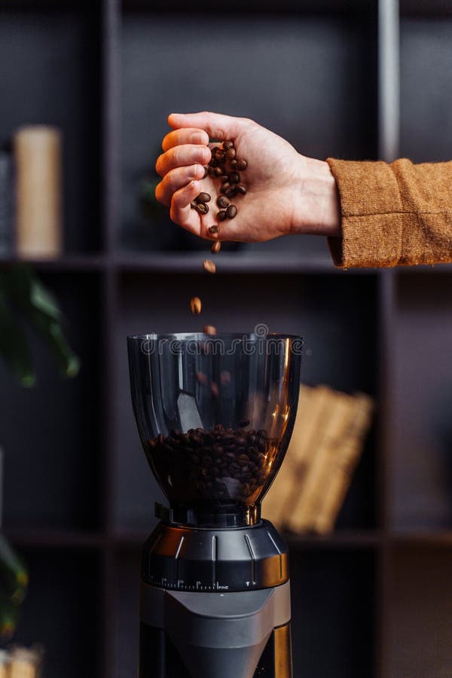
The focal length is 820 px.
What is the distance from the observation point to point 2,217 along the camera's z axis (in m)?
1.96

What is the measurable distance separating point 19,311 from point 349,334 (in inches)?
34.3

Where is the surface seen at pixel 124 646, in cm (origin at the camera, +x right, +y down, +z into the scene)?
(-27, 81, 217)

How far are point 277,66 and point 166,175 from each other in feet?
4.21

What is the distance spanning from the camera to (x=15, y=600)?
1967 millimetres

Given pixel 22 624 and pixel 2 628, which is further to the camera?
pixel 22 624

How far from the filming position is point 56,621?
2154 millimetres

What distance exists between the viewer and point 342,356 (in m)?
2.16

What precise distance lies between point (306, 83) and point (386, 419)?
35.4 inches

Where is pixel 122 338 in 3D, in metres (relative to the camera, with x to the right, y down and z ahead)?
(-0.27, 0.00, 2.16)

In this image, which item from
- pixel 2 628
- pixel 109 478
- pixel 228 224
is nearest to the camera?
pixel 228 224

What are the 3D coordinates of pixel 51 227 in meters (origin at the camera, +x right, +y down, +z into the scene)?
(-0.42, -0.27, 1.97)

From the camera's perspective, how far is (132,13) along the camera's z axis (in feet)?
6.91

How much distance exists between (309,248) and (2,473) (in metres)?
1.00

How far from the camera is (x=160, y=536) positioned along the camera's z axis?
2.48 feet

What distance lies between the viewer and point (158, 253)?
2.09 meters

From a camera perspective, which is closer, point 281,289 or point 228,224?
point 228,224

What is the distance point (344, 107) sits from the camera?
214cm

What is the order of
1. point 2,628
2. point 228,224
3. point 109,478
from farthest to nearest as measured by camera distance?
point 109,478
point 2,628
point 228,224

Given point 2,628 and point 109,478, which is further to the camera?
point 109,478

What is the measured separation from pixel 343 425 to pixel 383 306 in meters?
0.30

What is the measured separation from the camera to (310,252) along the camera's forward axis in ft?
7.00

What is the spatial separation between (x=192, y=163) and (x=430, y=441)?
144 centimetres
